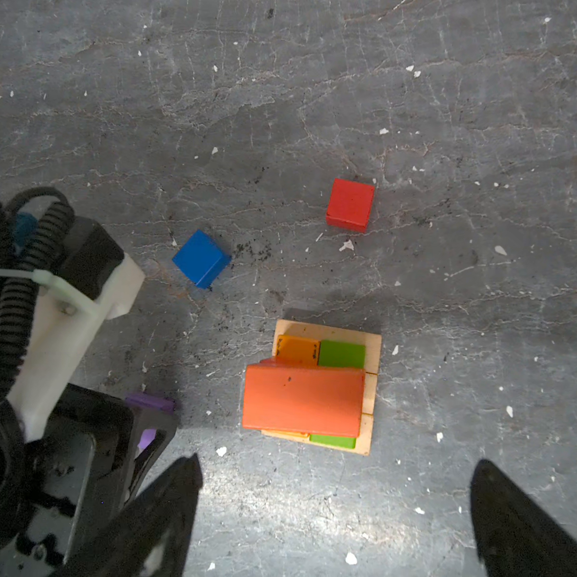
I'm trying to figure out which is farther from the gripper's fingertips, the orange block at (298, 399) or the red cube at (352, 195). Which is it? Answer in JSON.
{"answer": "red cube"}
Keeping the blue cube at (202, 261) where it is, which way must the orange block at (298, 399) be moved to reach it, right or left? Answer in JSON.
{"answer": "left"}
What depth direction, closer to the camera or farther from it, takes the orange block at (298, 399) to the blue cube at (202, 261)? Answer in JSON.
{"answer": "farther"}
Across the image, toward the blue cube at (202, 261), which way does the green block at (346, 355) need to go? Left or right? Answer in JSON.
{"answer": "left"}
